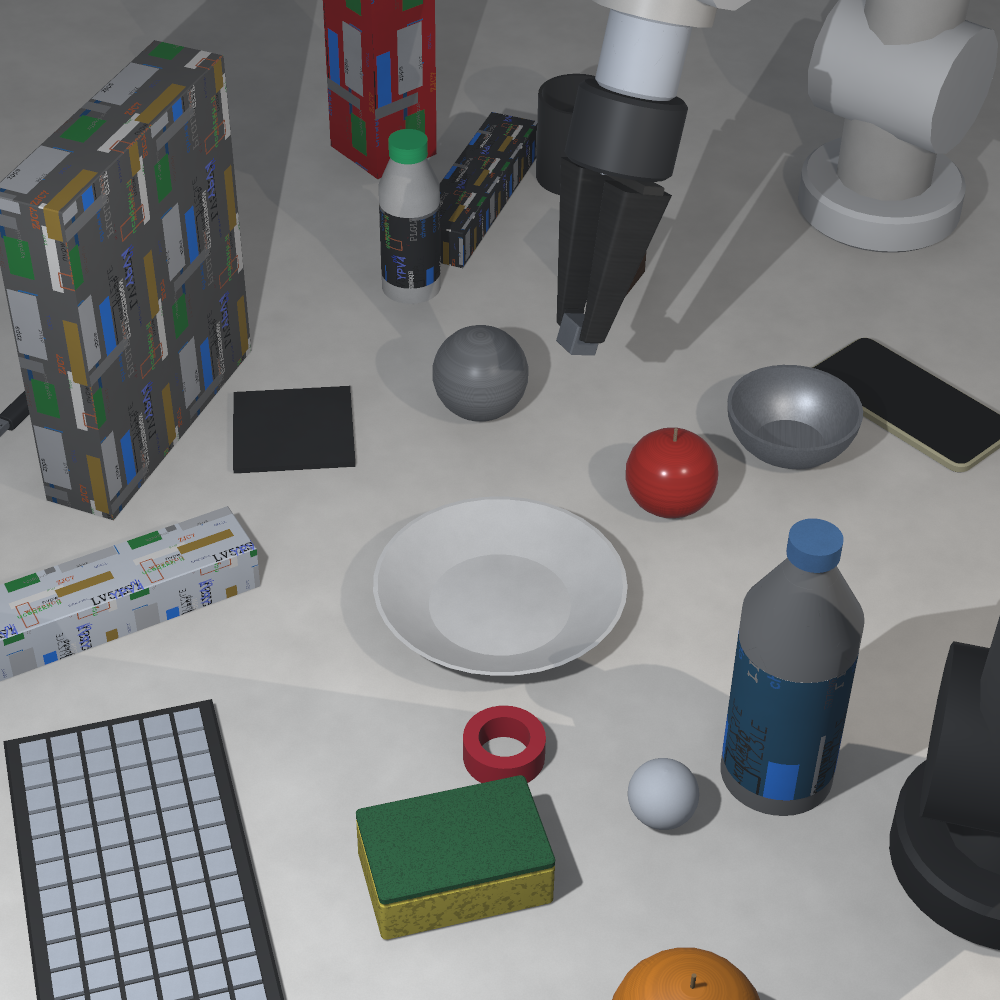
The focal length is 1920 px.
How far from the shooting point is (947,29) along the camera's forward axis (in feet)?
4.949

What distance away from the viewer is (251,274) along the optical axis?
1575mm

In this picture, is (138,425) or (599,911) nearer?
(599,911)

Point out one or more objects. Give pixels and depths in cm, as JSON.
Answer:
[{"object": "cube", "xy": [573, 335], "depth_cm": 130.8}, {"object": "ball", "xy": [663, 793], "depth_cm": 113.0}]

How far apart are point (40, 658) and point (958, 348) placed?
2.442 feet

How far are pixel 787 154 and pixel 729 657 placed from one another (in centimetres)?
62.4

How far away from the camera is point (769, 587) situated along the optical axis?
108.2 cm

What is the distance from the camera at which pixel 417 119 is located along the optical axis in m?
1.673

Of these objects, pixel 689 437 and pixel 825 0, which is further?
pixel 825 0

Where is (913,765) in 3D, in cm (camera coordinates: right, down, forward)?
(25.7, 16.5, 119.8)

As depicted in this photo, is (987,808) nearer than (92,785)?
Yes

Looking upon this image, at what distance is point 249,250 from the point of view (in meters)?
1.600

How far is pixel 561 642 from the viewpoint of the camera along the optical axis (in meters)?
1.261

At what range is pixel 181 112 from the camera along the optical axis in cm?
129.0

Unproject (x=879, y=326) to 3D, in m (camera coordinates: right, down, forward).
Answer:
(0.302, -0.138, 1.533)

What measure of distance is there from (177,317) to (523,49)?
629 mm

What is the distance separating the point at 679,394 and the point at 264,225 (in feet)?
1.320

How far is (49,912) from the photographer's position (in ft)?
3.571
